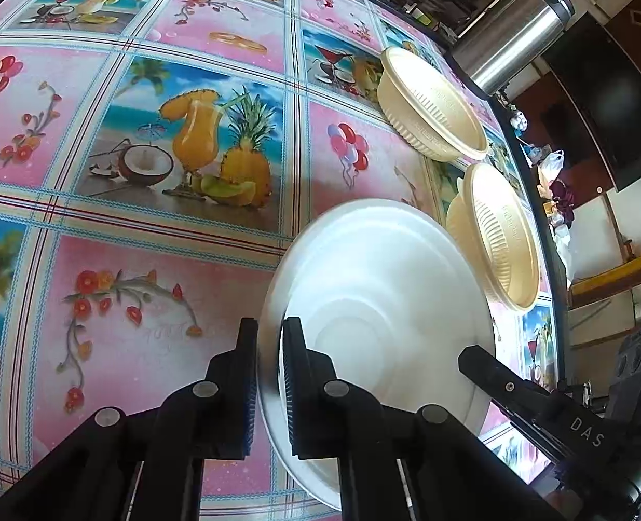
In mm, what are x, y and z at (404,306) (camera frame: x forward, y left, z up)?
(195, -53, -29)

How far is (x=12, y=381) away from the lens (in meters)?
0.090

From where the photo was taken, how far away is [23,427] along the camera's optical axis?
0.280 feet

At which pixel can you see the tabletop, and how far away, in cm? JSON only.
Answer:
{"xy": [191, 33], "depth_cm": 20.7}

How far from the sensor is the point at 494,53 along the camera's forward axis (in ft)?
1.415

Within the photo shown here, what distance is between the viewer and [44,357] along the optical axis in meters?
0.104

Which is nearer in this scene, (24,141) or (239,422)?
(239,422)

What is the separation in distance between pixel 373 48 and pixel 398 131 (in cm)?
17.7

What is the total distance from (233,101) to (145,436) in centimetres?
21.5

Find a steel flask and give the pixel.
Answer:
(513, 33)

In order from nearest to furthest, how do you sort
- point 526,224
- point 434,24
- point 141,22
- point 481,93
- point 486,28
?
point 141,22
point 526,224
point 486,28
point 481,93
point 434,24

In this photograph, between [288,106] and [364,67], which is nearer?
[288,106]

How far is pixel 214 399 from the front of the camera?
73 millimetres

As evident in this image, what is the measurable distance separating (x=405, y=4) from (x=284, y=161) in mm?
2191

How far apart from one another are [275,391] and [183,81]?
0.210 metres

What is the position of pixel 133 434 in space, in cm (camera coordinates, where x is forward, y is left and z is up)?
(6.1, 4.4, -4.5)

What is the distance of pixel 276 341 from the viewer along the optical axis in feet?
0.359

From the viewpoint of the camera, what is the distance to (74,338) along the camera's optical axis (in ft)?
0.378

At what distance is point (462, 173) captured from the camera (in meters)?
0.338
